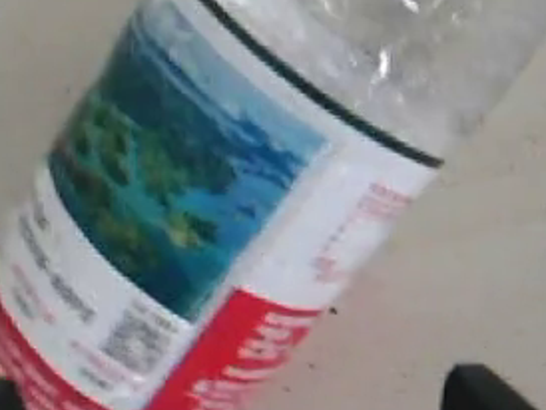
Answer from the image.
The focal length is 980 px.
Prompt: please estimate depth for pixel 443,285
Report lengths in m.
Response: Pixel 443,285 sits 0.218m from the camera.

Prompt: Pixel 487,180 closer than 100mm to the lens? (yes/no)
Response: no

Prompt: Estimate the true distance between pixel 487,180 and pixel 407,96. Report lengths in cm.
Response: The distance separating pixel 487,180 and pixel 407,96 is roughly 2.5cm.

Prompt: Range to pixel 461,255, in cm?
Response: Measured from the camera, pixel 461,255 is 21.5cm away.

